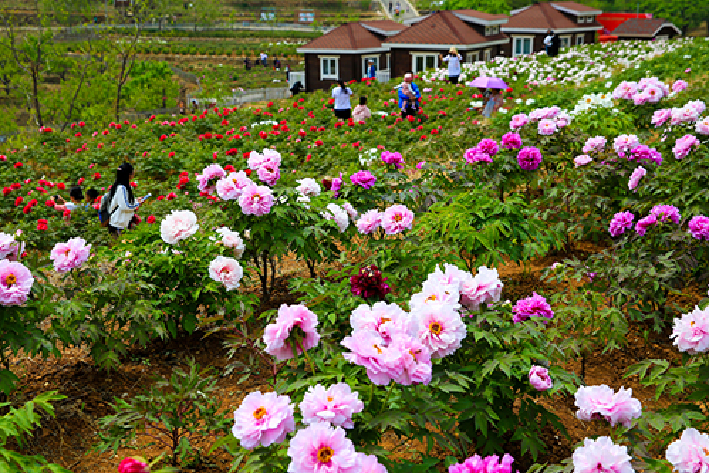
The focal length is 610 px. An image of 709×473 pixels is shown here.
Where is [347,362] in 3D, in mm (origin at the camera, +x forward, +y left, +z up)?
(2526, 31, -522)

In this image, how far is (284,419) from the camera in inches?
76.1

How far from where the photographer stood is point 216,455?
336 centimetres

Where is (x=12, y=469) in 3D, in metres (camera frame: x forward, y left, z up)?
(2.28, 1.30, -0.89)

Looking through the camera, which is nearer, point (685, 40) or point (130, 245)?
point (130, 245)

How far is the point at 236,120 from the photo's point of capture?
1334 centimetres

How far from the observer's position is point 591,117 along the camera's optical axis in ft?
22.2

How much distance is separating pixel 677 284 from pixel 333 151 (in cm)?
688

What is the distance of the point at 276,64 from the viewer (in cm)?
5176

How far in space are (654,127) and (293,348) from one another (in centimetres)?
550

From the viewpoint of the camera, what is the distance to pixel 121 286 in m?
3.58

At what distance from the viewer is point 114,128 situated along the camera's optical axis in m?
12.7

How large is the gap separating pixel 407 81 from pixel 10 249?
10.8 meters

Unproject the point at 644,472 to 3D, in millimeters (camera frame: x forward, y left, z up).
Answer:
(2142, -990, -806)

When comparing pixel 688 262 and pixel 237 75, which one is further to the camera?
pixel 237 75

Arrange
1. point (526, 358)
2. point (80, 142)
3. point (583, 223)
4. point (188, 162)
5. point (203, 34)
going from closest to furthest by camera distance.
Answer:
point (526, 358) → point (583, 223) → point (188, 162) → point (80, 142) → point (203, 34)

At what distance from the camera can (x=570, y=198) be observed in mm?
5166

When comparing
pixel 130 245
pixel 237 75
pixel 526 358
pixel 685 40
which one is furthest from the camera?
pixel 237 75

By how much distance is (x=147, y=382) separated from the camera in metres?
3.97

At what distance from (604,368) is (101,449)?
3265mm

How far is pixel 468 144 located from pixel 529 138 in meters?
3.21

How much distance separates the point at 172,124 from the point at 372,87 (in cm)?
673
